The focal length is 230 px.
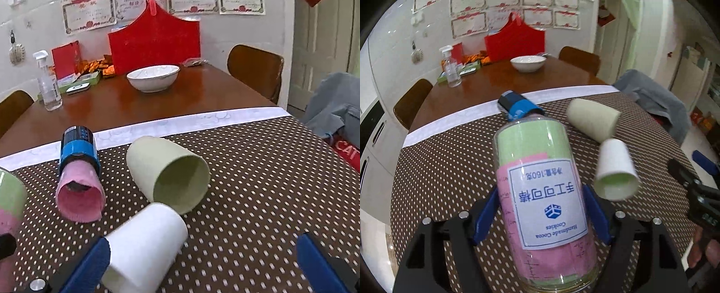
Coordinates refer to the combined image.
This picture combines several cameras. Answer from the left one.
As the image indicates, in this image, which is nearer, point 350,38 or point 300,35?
point 350,38

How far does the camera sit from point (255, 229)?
240 millimetres

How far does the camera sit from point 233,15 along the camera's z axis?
3.657 feet

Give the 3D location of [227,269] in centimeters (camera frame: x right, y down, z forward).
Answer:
(4.6, 12.2, 20.2)

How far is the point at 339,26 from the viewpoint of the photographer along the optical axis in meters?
1.466

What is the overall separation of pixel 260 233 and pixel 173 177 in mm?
133

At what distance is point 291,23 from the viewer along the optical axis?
3.853ft

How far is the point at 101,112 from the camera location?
1.980 ft

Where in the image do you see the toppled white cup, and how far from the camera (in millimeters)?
(146, 253), 169 millimeters

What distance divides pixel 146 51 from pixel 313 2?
69.53 inches

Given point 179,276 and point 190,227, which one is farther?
point 190,227

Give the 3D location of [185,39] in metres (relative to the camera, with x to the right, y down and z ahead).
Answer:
(0.014, -0.490, 0.964)

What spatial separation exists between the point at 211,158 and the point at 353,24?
2027 millimetres

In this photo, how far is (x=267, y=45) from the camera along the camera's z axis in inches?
48.61

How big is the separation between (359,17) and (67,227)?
7.441 feet

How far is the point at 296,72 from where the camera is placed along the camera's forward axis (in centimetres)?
208.7

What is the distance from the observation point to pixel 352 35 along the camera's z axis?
1399 mm

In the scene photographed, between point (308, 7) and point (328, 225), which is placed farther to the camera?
point (308, 7)
